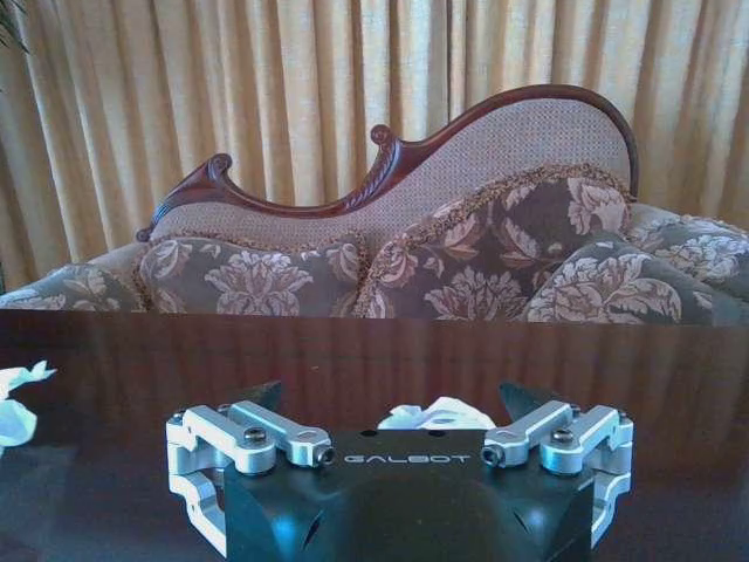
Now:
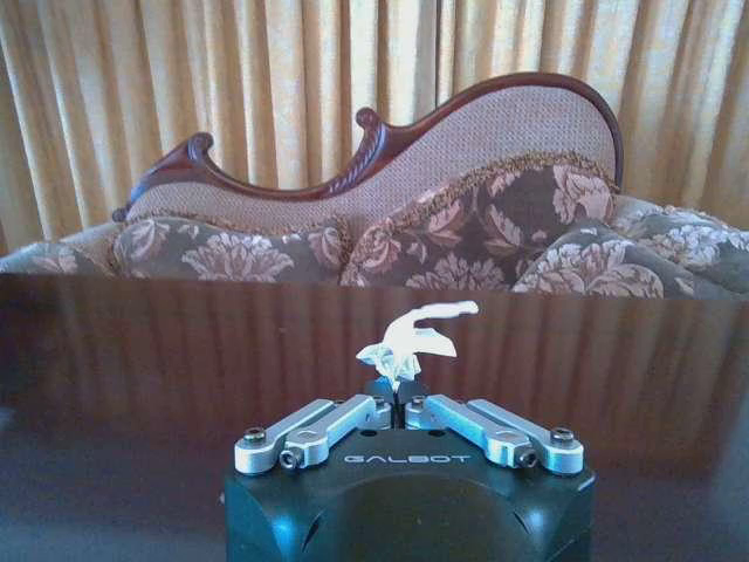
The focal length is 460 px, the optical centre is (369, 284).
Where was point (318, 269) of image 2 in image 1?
[337, 285]
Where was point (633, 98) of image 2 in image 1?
[647, 105]
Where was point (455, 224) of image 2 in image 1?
[471, 238]
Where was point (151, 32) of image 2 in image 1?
[170, 56]
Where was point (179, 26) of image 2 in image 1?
[197, 50]
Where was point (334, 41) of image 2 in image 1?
[346, 59]
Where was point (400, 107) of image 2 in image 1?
[414, 122]
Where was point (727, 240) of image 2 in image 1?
[745, 250]
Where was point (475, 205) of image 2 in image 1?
[491, 219]
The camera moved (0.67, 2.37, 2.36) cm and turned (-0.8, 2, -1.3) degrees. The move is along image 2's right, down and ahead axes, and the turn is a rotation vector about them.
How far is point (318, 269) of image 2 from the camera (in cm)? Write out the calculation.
Same point in image 1: (337, 285)
Lens distortion: small
With the camera's turn undone = (337, 285) rotated by (0.8, -2, 1.3) degrees = (321, 278)
Disparity in y = 278 − 269 = 9 px, too small to triangulate
Depth ≈ 135.3 cm
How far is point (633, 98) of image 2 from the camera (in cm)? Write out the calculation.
Same point in image 1: (647, 105)
Lens distortion: small
With the camera's turn undone = (647, 105) rotated by (0.8, -2, 1.3) degrees = (631, 107)
Disparity in y = 107 − 98 = 9 px, too small to triangulate
Depth ≈ 186.3 cm
